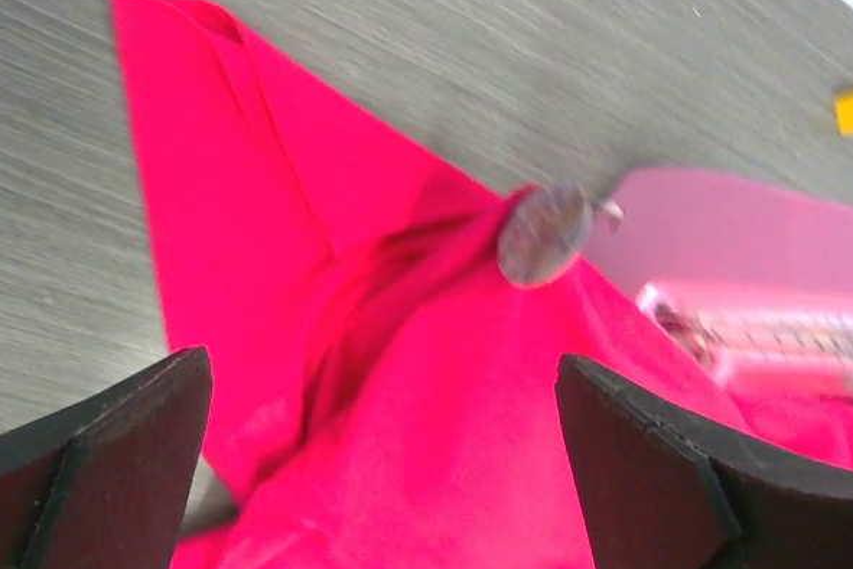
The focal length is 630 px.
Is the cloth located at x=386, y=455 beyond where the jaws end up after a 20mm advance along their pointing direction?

yes

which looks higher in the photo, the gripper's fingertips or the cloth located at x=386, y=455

the gripper's fingertips

